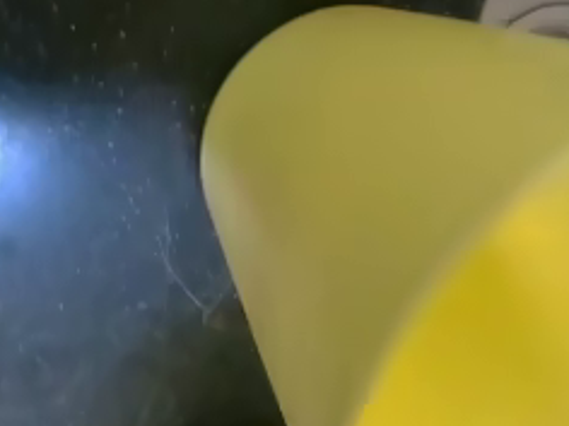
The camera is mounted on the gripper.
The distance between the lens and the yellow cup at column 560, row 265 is 5.4 inches.
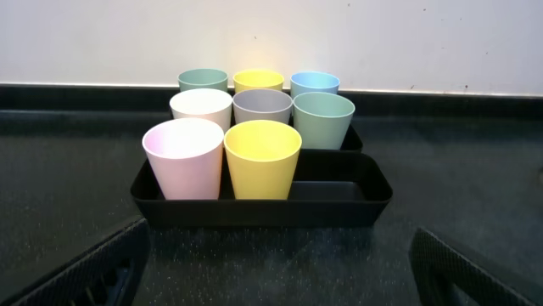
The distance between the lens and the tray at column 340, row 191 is 13.0 inches.
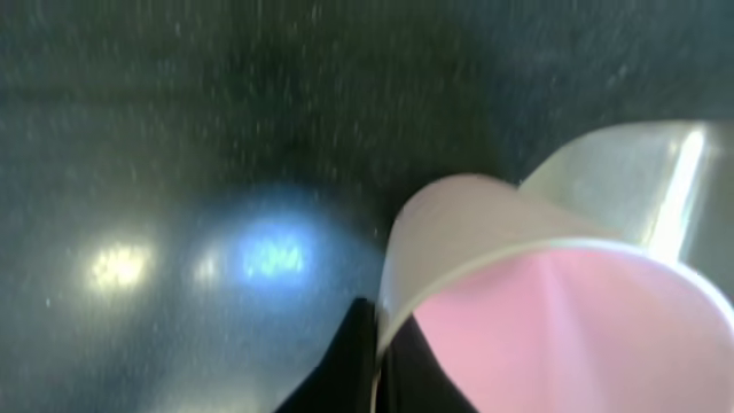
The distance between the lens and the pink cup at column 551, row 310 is 5.0 inches.
